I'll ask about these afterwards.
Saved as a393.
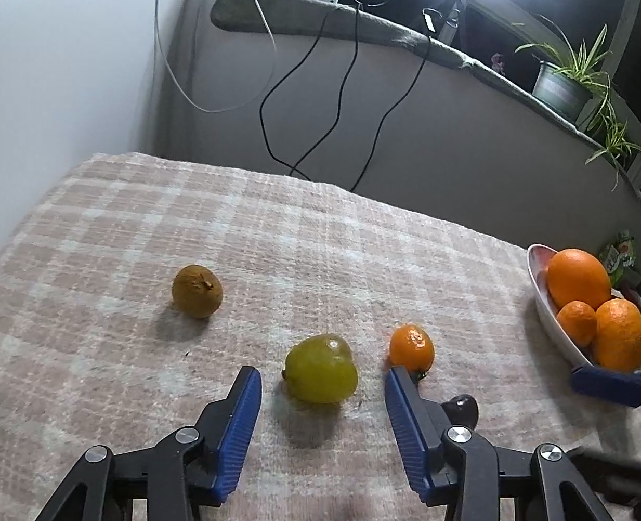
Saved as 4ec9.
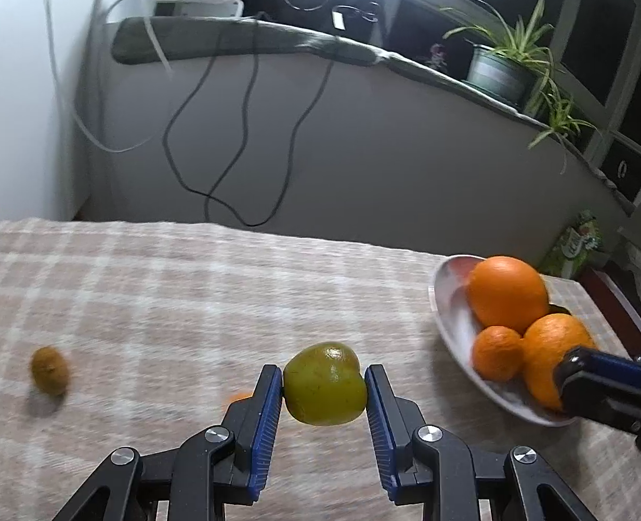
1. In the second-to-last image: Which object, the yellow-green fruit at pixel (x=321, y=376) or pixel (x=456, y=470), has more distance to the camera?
The yellow-green fruit at pixel (x=321, y=376).
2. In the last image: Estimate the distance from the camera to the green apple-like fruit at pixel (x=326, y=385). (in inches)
4.0 in.
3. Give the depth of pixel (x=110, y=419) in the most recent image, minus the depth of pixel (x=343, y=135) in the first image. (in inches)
-15.6 in.
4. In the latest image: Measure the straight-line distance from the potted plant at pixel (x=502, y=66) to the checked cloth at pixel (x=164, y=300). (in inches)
28.6 in.
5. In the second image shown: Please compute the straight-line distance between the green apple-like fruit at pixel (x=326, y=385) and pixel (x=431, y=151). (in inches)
22.1 in.
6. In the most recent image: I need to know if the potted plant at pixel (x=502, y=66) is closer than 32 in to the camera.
Yes.
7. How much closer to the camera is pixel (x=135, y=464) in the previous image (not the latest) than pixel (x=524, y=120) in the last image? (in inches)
18.5 in.
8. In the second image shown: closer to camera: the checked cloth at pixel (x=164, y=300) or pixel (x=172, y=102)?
The checked cloth at pixel (x=164, y=300).
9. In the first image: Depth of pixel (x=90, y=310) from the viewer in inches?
5.4 in.
